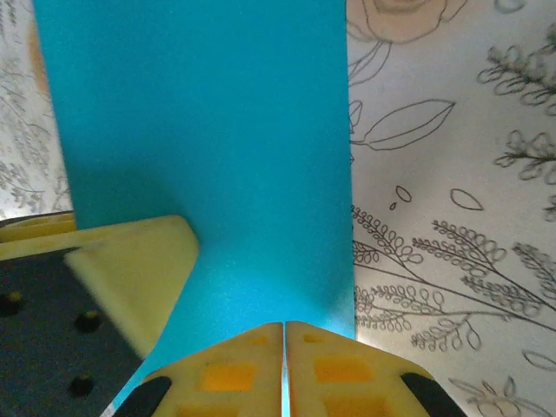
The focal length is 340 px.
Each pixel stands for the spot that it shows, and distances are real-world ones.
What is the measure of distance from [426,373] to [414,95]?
5.6cm

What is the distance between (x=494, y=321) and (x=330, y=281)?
0.132ft

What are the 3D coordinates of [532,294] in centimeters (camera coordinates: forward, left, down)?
(6.8, -5.1, 1.8)

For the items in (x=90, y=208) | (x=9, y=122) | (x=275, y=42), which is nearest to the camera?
(x=275, y=42)

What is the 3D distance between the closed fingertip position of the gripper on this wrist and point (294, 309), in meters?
0.01

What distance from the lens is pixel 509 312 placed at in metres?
0.07

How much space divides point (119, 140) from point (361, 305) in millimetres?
89

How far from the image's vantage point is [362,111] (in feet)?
0.27

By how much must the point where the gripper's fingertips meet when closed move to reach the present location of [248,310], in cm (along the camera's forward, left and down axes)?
(1.8, 1.2, -0.2)

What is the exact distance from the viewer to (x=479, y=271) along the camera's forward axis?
73mm

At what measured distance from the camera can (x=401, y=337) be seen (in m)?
0.09

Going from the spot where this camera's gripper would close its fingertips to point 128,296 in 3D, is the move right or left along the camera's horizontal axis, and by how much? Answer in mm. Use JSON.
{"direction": "left", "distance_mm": 41}

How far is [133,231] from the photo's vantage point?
0.09 metres

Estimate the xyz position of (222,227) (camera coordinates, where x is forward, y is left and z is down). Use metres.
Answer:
(0.106, 0.018, 0.006)

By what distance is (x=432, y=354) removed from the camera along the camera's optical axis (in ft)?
0.28

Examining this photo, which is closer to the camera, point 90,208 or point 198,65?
point 198,65

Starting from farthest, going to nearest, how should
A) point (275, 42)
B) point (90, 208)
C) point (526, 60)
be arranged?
point (90, 208), point (275, 42), point (526, 60)

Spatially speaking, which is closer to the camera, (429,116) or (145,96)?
(429,116)

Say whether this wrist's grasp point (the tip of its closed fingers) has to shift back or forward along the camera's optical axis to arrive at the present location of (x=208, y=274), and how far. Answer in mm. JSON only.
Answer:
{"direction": "forward", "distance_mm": 19}

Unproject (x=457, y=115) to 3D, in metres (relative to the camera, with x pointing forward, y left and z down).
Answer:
(0.069, -0.036, -0.019)

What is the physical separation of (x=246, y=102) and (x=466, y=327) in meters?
0.08

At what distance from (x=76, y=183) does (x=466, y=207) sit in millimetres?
117

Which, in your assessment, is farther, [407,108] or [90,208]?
[90,208]

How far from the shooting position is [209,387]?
0.225 feet

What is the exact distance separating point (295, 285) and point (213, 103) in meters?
0.06

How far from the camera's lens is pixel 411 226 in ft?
0.26

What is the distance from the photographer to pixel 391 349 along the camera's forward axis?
9.2 centimetres
